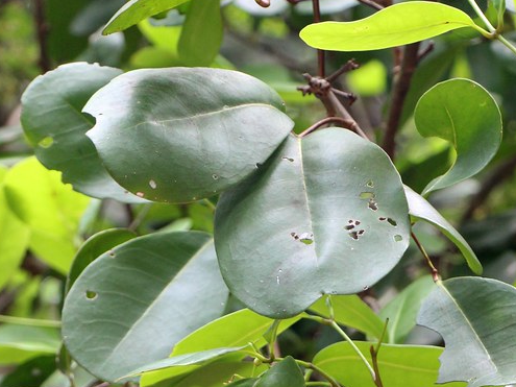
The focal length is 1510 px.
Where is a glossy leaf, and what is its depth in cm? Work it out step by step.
Pixel: (185, 130)
Opposite edges: (89, 135), (291, 124)
Size in pixels = √((291 − 89)² + (135 − 124)²) = 202 px
Actual size ≈ 9.6 cm
Distance = focal length × actual size / size in pixels = 1510 × 9.6 / 202 = 71.8 cm
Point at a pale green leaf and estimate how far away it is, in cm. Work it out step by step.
Pixel: (389, 26)
Opposite edges: (303, 40), (469, 16)
Size in pixels = √((469 − 303)² + (40 − 16)²) = 168 px
Actual size ≈ 7.9 cm
Distance = focal length × actual size / size in pixels = 1510 × 7.9 / 168 = 71.0 cm
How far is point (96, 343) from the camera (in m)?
0.764
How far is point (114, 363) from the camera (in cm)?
75.6
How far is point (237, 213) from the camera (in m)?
0.713
